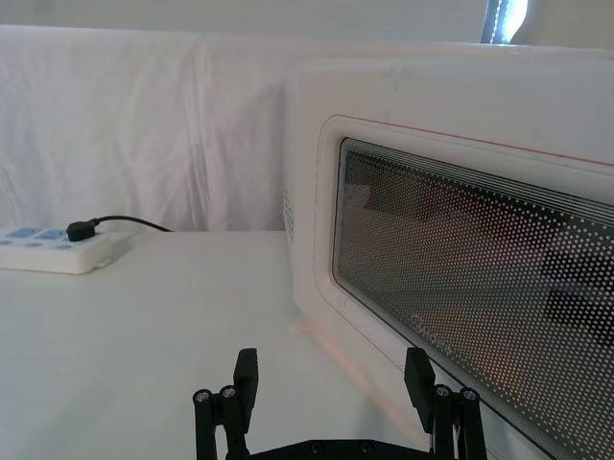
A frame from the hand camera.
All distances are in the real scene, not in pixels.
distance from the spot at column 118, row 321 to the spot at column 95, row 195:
0.343 m
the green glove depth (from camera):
not in the image
